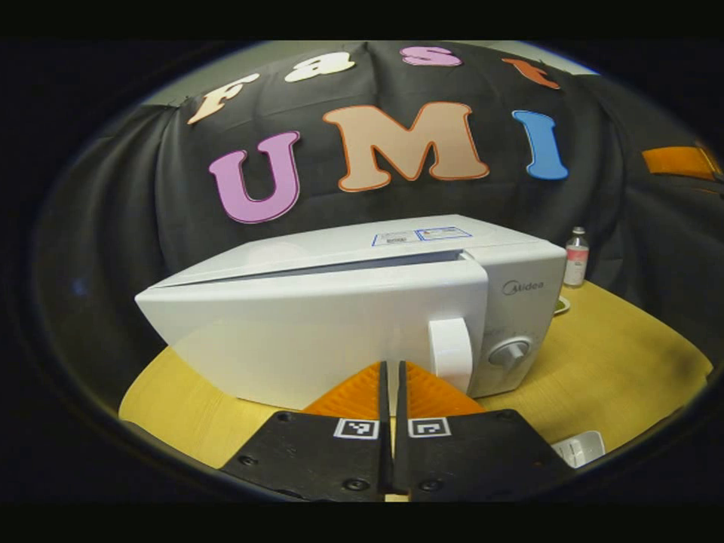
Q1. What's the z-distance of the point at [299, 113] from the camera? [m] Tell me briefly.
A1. The point at [299, 113] is at a depth of 0.452 m.

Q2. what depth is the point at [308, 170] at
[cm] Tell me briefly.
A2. The depth of the point at [308, 170] is 51.2 cm.

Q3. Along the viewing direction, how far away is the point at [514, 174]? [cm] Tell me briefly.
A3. The distance between the lens and the point at [514, 174] is 46.0 cm.

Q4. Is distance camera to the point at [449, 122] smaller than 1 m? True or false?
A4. true

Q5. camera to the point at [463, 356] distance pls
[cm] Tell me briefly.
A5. From where the picture was taken, the point at [463, 356] is about 11.6 cm away.

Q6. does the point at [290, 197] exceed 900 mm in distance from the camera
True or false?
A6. false

